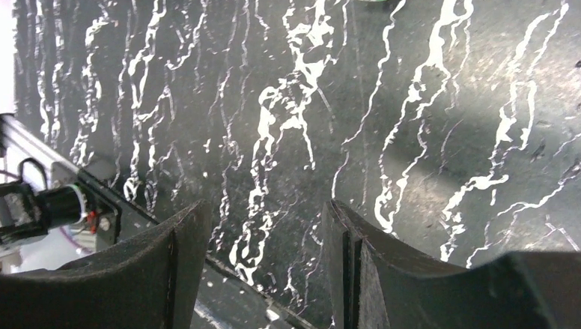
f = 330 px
Please tell me whether the surface at (113,283) or the surface at (400,74) is farther from the camera. Tell me briefly. Answer: That would be the surface at (400,74).
Please tell me whether the surface at (312,264) or the surface at (478,184) is farther from the camera. Tell me briefly. Answer: That would be the surface at (312,264).
Please tell me whether the surface at (283,161) or the surface at (430,165) is farther from the camera. Tell me briefly. Answer: That would be the surface at (283,161).
